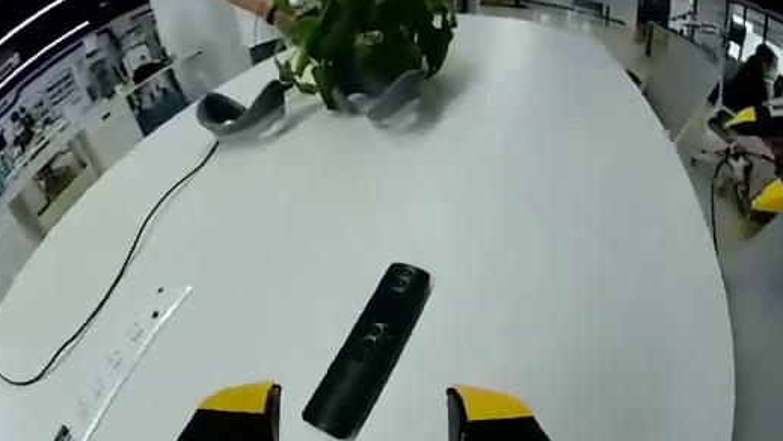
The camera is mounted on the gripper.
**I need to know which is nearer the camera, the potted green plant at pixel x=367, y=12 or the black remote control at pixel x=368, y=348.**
The black remote control.

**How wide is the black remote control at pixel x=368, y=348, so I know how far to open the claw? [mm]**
41 mm.

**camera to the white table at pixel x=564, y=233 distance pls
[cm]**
27 cm.

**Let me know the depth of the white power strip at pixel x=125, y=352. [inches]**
10 in.

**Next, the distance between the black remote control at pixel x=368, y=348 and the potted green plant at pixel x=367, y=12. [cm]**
44 cm.

